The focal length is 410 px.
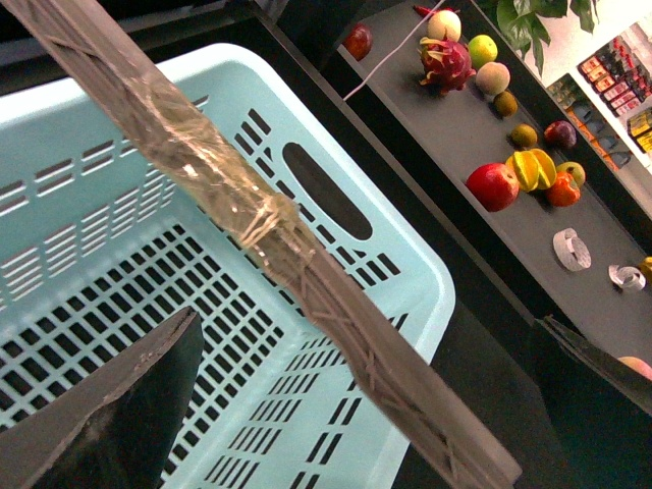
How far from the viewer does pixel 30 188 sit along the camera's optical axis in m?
0.237

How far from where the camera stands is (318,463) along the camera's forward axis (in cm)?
26.5

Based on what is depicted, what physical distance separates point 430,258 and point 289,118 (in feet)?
0.547

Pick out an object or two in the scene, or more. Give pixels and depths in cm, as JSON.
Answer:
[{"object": "basket", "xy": [408, 295], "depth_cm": 36.7}, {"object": "handle", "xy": [256, 218], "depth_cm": 11.5}]

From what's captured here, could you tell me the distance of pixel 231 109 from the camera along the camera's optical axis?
34.6 centimetres

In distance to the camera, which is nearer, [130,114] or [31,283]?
[130,114]

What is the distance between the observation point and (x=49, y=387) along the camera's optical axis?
32.2 cm

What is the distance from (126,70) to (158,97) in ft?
0.036

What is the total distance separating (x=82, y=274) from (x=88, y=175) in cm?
13.5

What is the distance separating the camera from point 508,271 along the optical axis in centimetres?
72.1

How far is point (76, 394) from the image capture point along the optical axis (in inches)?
2.66

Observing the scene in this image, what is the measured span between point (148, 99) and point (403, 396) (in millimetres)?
116

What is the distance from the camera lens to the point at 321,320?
0.400 feet

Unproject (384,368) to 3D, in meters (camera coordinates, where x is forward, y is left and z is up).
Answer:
(0.121, -0.018, -0.035)

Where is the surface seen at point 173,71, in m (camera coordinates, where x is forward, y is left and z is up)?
(0.267, 0.100, 0.118)

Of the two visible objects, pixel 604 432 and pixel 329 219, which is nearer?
pixel 604 432

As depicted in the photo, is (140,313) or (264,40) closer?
(140,313)

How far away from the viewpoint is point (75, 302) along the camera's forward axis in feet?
1.167
